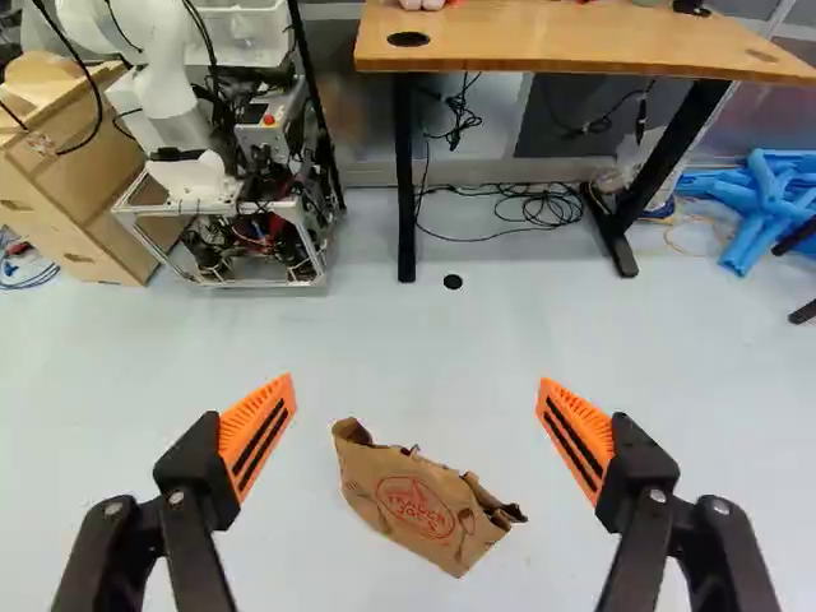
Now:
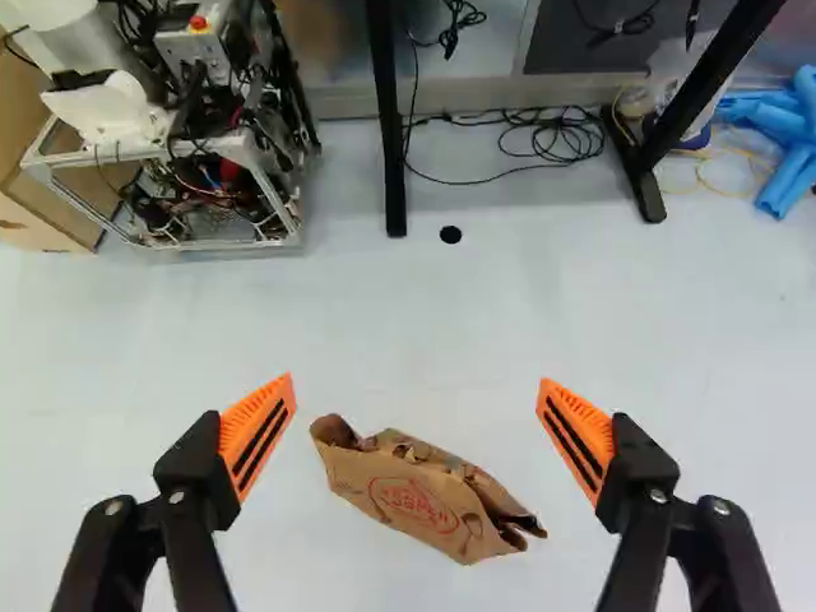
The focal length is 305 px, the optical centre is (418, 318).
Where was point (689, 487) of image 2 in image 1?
hidden
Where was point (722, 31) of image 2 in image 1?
[669, 128]
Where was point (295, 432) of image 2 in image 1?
[308, 448]
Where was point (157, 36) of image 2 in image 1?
[237, 126]
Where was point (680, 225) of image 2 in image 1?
[651, 279]
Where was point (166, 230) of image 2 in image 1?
[214, 269]
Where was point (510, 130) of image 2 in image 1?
[504, 200]
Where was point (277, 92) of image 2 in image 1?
[317, 167]
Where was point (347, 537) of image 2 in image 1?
[350, 549]
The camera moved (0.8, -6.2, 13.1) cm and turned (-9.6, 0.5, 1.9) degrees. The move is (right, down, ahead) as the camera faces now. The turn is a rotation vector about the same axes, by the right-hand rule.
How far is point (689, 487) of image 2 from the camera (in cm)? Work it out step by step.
Same point in image 1: hidden, so can't triangulate
Depth by eye ≈ 73.1 cm
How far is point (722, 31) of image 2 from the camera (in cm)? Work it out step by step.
Same point in image 1: (669, 128)
Lens distortion: too large to triangulate
Depth by eye ≈ 70.7 cm
